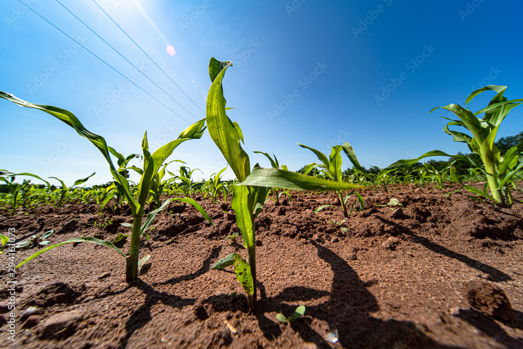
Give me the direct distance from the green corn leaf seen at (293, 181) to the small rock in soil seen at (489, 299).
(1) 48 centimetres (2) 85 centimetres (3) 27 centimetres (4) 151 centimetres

(3) 27 centimetres

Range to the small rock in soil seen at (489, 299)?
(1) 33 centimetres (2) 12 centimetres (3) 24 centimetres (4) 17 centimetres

(3) 24 centimetres

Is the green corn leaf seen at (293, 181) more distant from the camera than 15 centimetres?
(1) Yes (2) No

(1) Yes

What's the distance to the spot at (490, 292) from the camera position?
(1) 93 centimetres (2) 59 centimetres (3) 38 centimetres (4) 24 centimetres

(4) 24 centimetres

